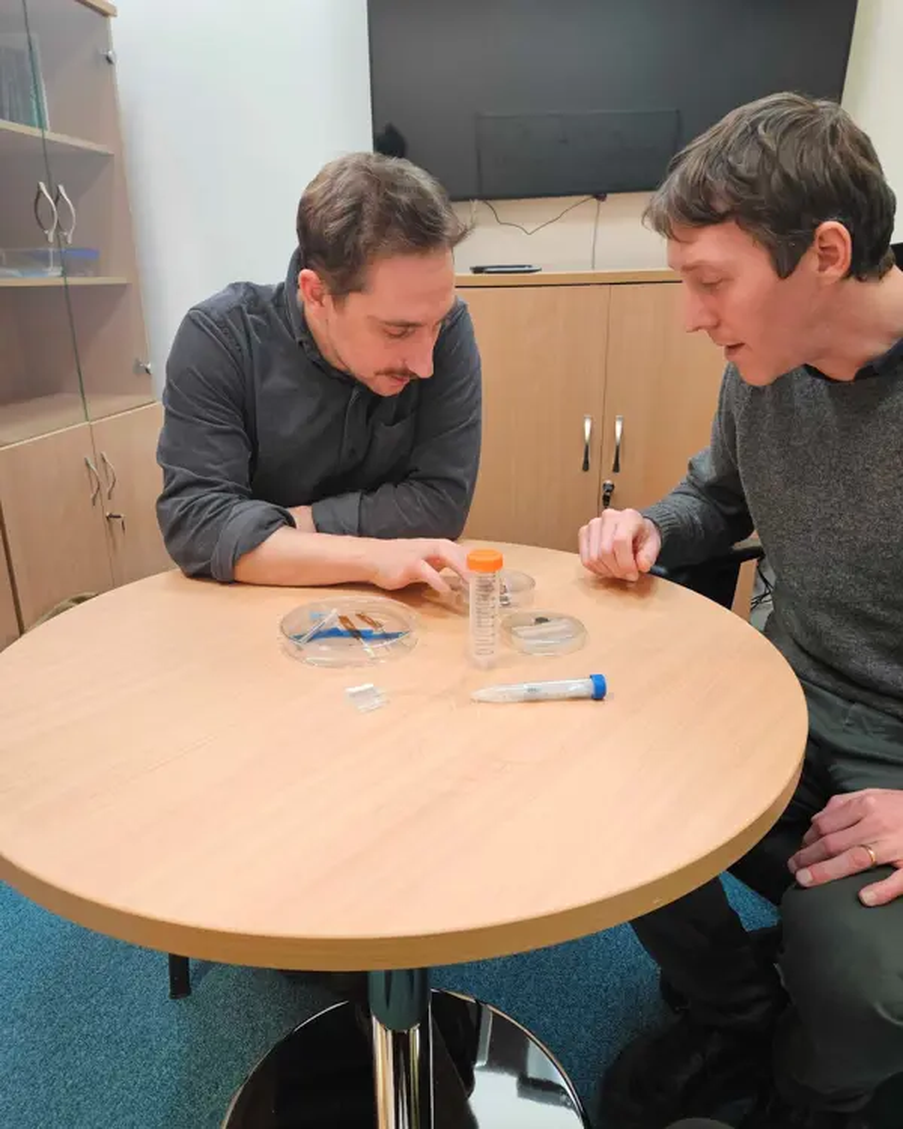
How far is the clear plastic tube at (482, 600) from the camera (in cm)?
90.3
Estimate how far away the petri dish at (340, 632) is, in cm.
100.6
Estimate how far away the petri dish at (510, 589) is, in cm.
112.2
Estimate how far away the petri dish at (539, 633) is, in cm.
100.0
